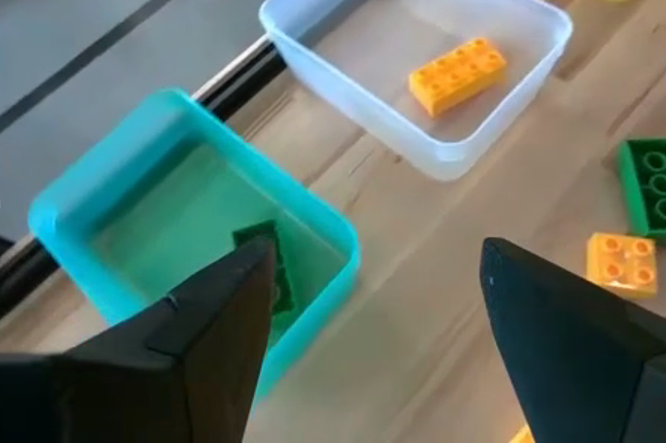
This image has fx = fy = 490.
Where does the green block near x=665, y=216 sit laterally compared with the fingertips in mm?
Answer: 179 right
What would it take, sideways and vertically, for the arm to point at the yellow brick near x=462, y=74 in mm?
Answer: 76 right, then 5 up
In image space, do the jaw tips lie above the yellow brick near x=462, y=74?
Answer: No
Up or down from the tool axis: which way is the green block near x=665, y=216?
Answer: down
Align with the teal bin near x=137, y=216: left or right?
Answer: left
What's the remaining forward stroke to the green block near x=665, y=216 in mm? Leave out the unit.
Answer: 163
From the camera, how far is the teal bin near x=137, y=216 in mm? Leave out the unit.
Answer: 363
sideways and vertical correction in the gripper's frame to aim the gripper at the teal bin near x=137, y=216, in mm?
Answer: 165 left, then 97 down
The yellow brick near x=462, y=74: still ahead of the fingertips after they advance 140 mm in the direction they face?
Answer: Yes
